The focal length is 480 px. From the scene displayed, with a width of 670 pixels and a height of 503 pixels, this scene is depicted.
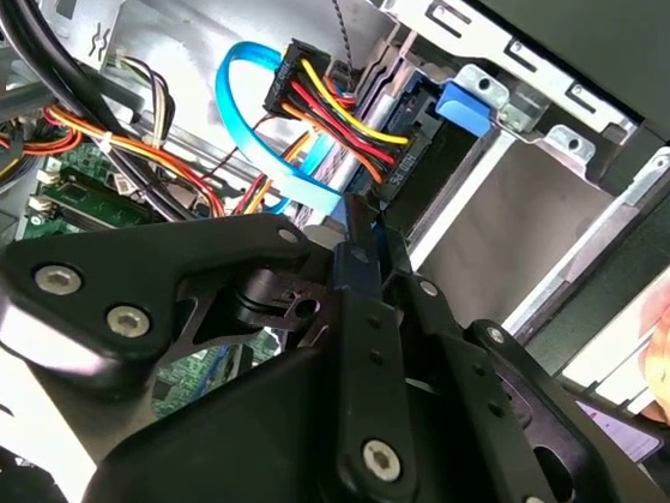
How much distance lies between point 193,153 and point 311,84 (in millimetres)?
185

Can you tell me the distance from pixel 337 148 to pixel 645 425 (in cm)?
40.3

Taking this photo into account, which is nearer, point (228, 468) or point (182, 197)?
point (228, 468)

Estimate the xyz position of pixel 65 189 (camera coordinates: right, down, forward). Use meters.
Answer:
(-0.163, -0.038, 0.284)

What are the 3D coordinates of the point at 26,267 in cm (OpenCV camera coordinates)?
(-4.6, 0.2, 7.0)

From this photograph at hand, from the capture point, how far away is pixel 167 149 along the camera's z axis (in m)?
0.313

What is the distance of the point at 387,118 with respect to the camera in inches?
6.20

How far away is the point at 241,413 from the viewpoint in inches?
2.76

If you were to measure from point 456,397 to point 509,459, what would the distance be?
0.049ft

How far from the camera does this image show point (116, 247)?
8.2 cm

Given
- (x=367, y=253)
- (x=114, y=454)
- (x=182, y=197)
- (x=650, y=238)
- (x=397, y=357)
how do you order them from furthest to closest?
(x=182, y=197)
(x=650, y=238)
(x=367, y=253)
(x=397, y=357)
(x=114, y=454)

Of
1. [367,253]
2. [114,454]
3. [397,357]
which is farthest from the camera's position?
[367,253]

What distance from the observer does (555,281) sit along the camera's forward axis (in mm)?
163

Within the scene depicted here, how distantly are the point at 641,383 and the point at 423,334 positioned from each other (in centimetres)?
39.8

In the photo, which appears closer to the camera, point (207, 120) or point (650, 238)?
point (650, 238)

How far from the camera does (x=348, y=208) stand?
14.5 cm

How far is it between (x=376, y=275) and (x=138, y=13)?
0.818ft

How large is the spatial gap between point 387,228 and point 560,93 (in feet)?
0.200

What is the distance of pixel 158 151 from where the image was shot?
0.217 meters

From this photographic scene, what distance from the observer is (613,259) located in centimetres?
15.2

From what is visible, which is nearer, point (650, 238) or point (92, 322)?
point (92, 322)

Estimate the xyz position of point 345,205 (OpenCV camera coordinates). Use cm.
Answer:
(0.3, -1.4, 14.8)

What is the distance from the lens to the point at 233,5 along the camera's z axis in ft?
0.892
